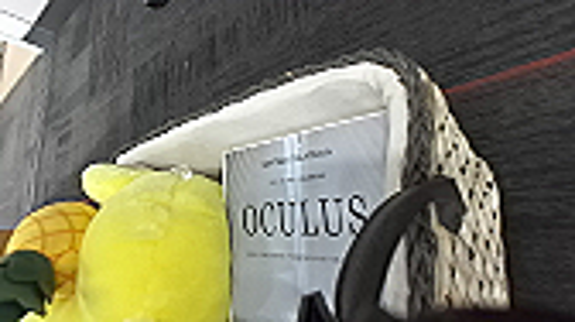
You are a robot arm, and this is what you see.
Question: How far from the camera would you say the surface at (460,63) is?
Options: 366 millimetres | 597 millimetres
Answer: 366 millimetres

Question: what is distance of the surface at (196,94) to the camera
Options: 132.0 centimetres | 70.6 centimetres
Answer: 70.6 centimetres

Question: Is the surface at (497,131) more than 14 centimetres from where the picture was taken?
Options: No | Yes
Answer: Yes

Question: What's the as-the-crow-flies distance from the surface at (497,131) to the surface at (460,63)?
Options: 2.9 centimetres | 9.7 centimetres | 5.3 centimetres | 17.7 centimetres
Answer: 9.7 centimetres

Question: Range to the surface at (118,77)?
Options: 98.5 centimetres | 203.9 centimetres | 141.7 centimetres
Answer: 98.5 centimetres

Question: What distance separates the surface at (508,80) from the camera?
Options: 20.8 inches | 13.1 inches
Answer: 13.1 inches

